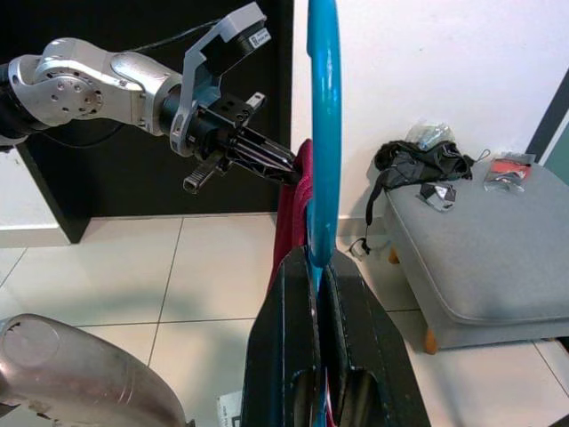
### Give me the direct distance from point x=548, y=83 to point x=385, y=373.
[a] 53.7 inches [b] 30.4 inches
a

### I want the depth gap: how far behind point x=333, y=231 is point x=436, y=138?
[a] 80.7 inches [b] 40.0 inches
b

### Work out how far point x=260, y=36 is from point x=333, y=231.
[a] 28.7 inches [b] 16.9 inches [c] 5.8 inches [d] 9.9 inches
d

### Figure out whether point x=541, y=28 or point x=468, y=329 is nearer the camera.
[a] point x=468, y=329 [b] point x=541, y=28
a

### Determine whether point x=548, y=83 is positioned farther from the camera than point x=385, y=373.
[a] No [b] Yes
b

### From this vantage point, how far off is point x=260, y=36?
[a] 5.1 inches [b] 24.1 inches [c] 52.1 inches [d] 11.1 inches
d

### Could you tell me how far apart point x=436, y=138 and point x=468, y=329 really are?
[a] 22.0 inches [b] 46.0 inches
a

